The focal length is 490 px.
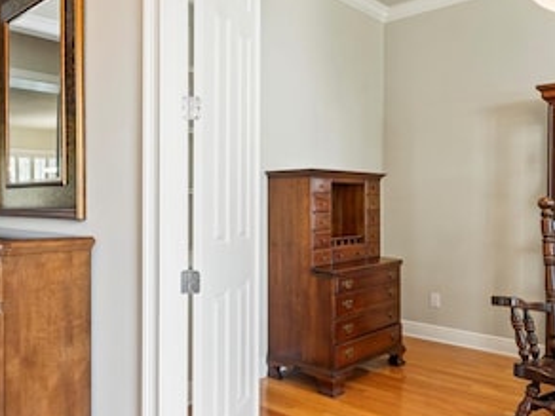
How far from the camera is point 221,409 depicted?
2.03 m

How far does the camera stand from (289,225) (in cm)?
338

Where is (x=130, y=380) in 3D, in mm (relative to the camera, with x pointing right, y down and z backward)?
(-578, 667, -1830)

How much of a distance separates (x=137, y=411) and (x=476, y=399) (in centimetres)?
224

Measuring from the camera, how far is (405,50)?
4.74 metres

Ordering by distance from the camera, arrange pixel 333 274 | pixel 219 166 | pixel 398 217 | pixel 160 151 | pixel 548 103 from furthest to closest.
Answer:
pixel 398 217 → pixel 548 103 → pixel 333 274 → pixel 219 166 → pixel 160 151

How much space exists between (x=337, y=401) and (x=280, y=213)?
47.6 inches

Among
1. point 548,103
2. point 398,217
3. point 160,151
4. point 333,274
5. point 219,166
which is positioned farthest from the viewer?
point 398,217

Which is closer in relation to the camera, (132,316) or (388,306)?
(132,316)

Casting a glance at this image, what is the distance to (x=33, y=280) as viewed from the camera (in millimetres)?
1723

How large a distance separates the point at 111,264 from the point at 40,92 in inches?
39.7

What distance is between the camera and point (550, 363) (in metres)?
2.81

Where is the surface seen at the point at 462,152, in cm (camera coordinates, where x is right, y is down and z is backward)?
(144, -46, -445)

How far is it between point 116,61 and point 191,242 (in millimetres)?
777

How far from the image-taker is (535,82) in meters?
4.15

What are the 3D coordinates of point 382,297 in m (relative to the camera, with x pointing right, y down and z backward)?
(0.69, 0.63, -3.72)

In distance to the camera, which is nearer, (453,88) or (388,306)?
(388,306)

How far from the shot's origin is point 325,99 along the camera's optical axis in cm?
413

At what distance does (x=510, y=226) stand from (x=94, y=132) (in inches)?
134

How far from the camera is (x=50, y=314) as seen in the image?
178 centimetres

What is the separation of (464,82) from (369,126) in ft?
2.61

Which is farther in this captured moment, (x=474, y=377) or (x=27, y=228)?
(x=474, y=377)

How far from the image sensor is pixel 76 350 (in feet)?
6.20
